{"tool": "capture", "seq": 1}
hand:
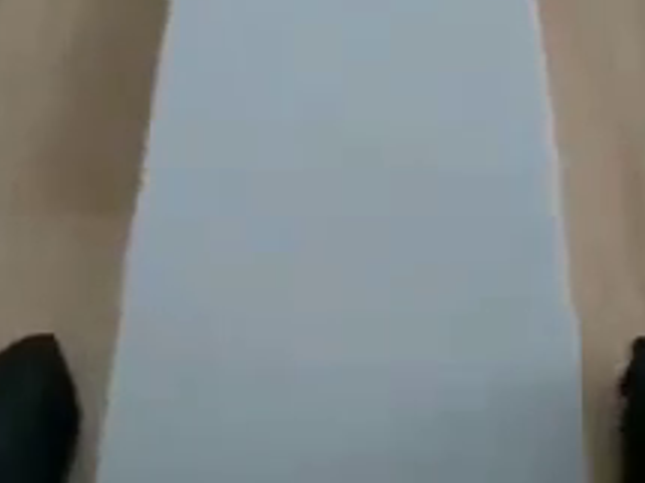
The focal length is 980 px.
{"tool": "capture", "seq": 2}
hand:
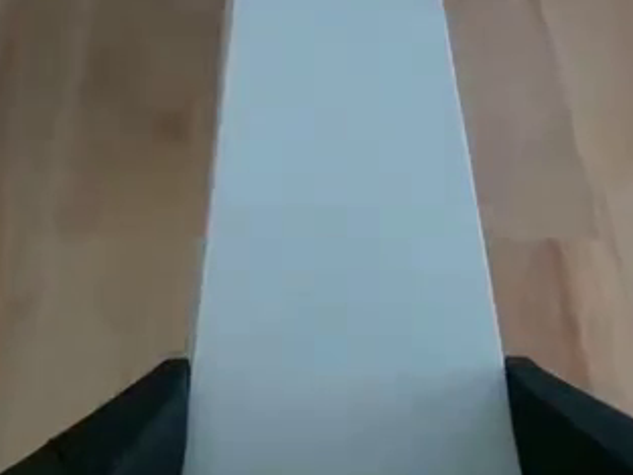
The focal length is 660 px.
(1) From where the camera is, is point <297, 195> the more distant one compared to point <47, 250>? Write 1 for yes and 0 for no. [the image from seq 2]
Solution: 0
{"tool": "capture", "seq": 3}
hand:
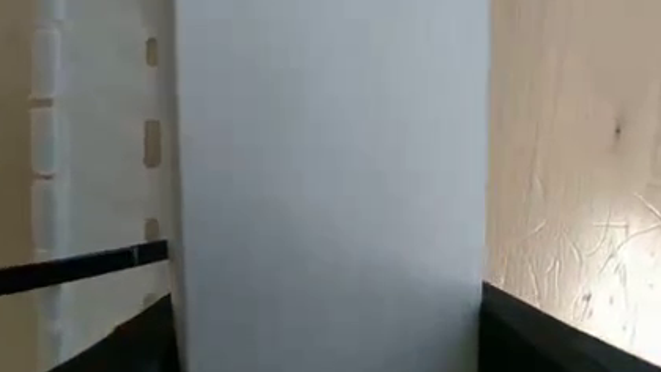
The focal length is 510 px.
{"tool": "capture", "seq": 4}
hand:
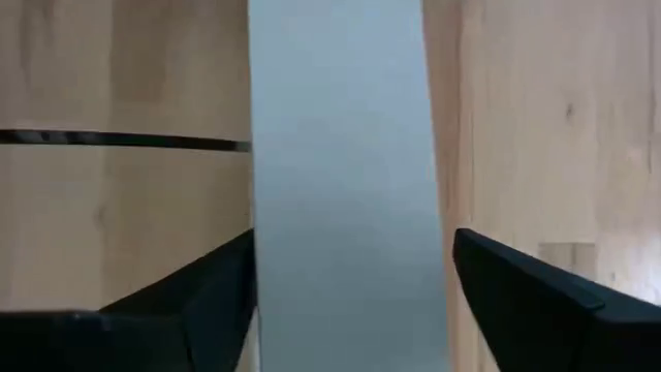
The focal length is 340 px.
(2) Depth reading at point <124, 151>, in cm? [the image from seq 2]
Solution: 22.8 cm.
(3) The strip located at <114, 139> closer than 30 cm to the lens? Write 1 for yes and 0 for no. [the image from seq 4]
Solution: 1
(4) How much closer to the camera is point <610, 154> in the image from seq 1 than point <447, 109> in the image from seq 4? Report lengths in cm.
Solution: 8.0 cm.
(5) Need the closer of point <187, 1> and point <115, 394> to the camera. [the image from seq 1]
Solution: Point <115, 394>.
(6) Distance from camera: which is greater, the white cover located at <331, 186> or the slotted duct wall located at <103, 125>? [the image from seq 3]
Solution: The slotted duct wall.
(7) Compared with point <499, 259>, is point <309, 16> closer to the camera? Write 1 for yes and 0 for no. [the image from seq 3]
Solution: 1
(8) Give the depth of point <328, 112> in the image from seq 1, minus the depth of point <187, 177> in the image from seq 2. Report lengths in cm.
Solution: -10.8 cm.
